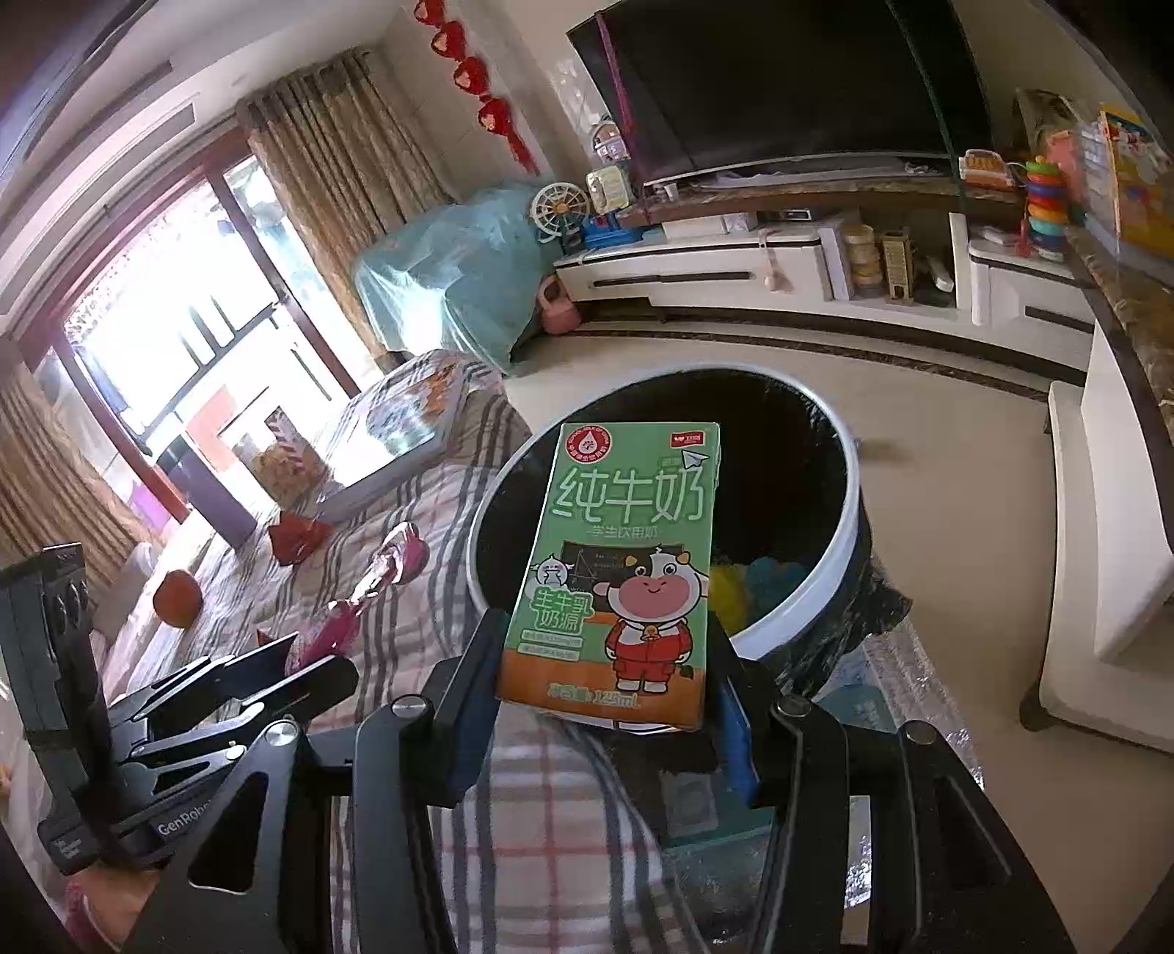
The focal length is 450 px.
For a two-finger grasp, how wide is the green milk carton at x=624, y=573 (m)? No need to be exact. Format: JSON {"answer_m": 0.05}
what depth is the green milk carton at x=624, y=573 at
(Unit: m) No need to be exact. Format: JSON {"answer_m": 0.11}
